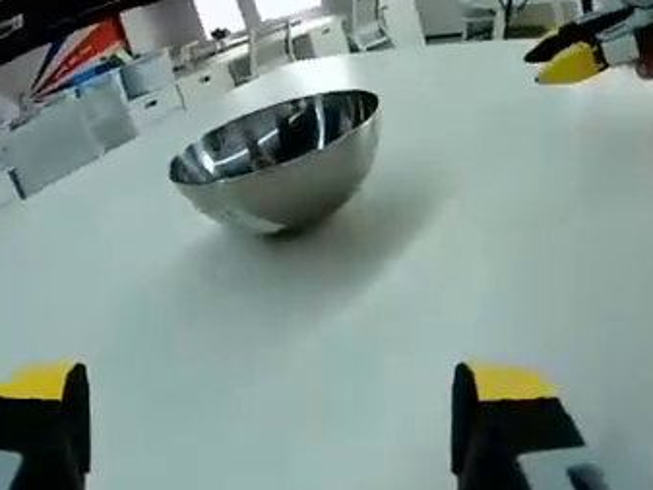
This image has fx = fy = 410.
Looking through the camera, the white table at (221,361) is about 260 millimeters away.
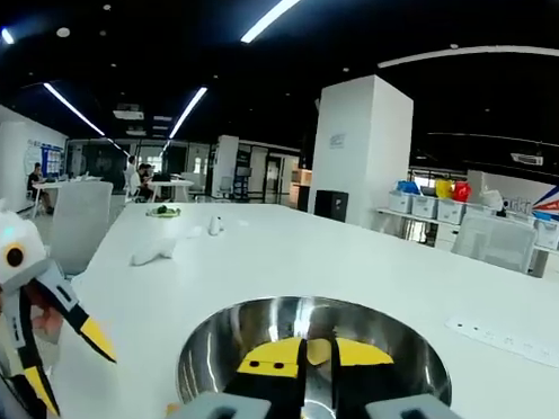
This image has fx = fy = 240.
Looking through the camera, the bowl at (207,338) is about 172 millimeters away.
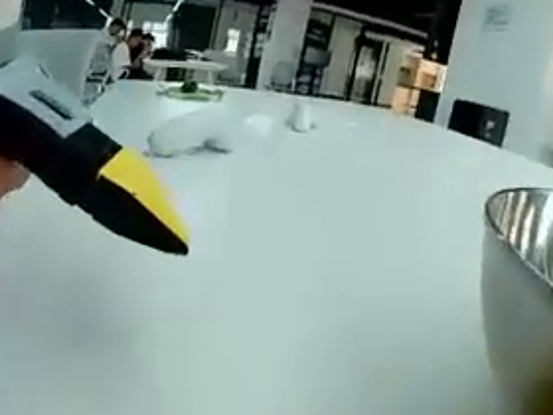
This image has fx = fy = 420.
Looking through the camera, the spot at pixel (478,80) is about 2704 millimeters away.
